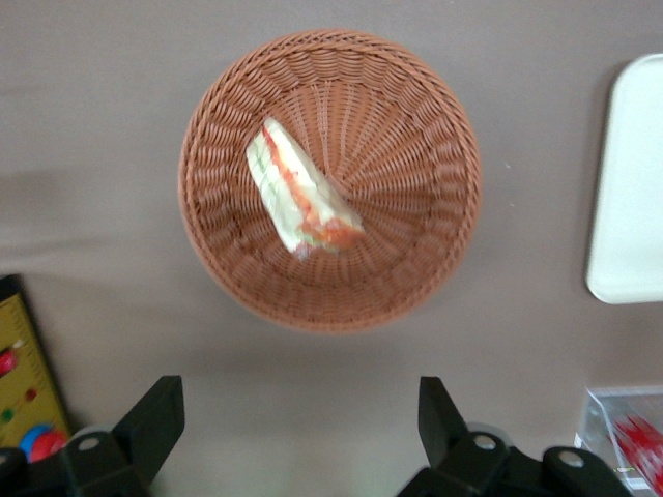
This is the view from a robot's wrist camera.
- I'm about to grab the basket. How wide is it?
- 11.4 inches
